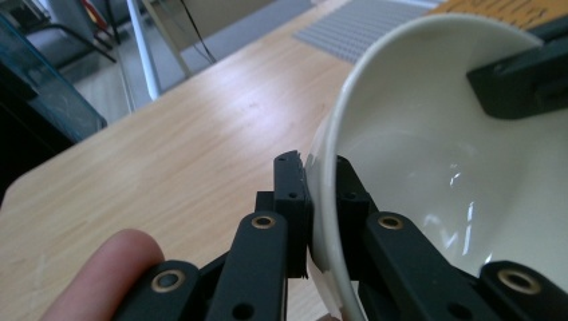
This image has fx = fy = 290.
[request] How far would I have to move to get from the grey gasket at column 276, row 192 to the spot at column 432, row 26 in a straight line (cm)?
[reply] Not in view.
[request] distance camera the spot at column 16, row 56
Answer in cm.
[reply] Approximately 127.6 cm.
[request] Give me the range from the camera to the spot at column 414, row 64. Answer in cm.
[reply] Approximately 9.4 cm.
